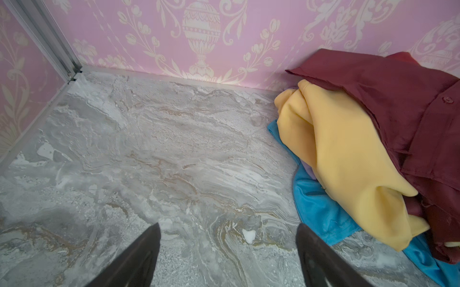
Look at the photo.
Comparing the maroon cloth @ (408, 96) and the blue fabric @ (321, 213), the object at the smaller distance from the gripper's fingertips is the blue fabric.
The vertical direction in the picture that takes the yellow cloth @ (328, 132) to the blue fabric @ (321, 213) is down.
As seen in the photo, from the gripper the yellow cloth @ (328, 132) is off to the right.
